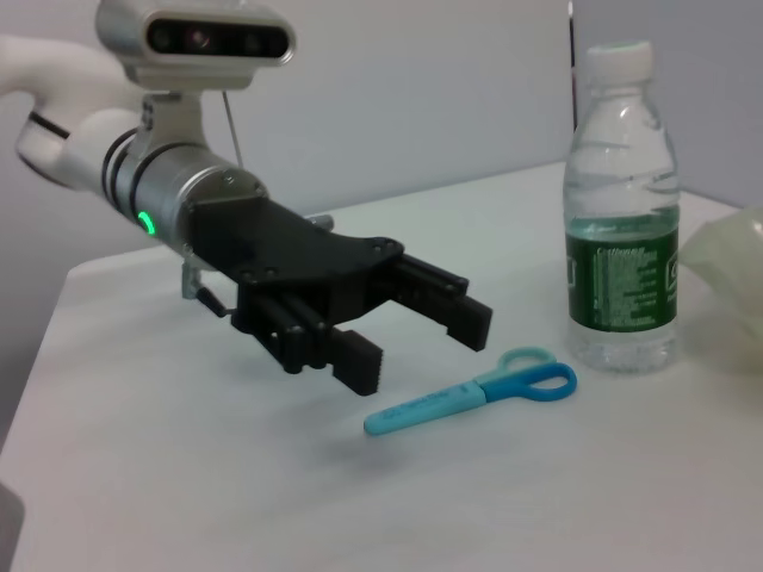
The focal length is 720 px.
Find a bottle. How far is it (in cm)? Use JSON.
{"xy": [620, 209], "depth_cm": 37.0}
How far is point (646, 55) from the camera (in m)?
0.35
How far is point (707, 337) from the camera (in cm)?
43.9
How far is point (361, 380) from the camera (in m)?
0.27
